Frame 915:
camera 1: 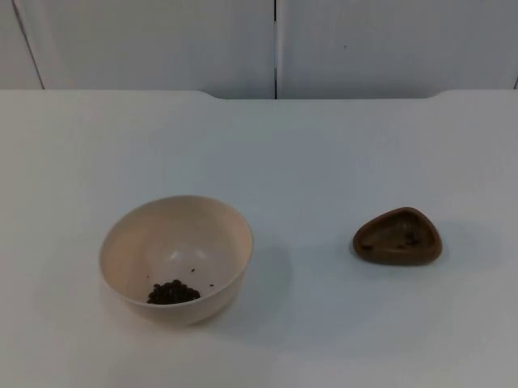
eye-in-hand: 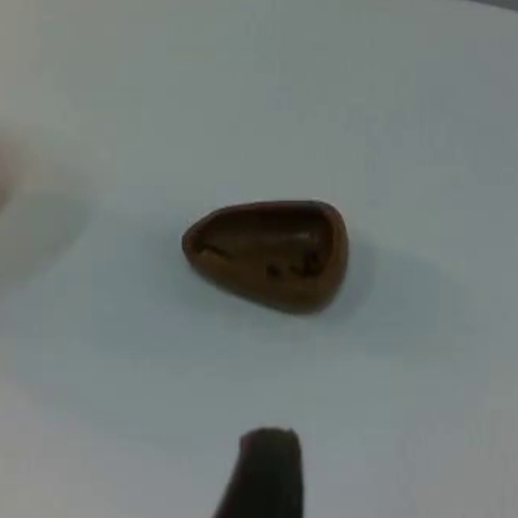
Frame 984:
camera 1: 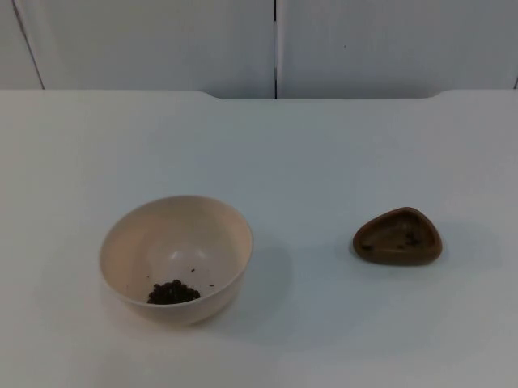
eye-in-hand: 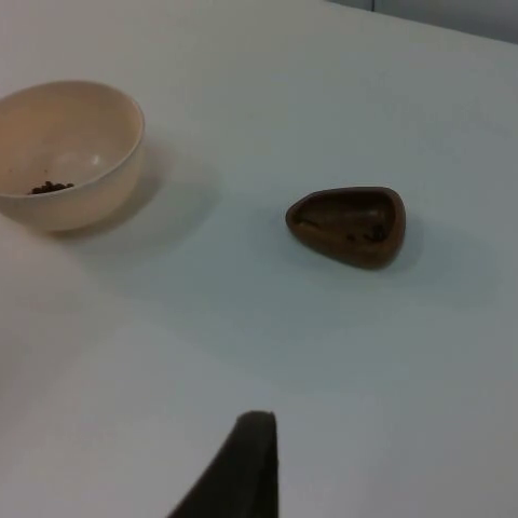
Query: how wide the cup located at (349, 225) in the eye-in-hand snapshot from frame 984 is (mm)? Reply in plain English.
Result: The cup located at (349, 225) in the eye-in-hand snapshot from frame 984 is roughly 92 mm across.
